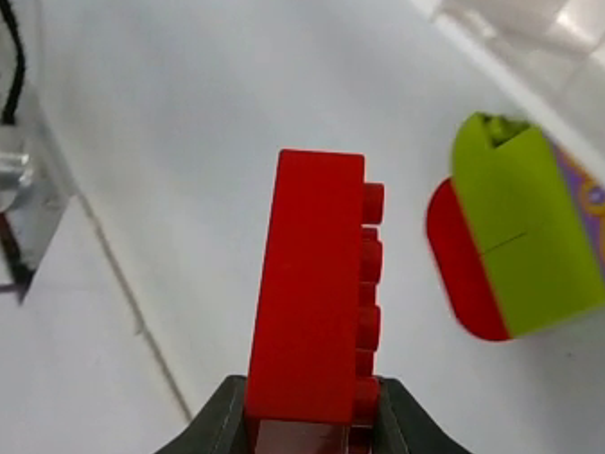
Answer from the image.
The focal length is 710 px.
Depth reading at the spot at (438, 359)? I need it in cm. 29.6 centimetres
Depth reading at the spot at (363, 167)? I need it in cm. 15.5 centimetres
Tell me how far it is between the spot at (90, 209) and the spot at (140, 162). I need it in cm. 7.3 centimetres
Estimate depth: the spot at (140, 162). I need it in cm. 46.3 centimetres
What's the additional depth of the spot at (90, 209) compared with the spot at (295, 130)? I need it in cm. 14.9 centimetres
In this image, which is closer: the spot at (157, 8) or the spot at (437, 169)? the spot at (437, 169)
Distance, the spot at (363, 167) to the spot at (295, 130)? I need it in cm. 21.1 centimetres
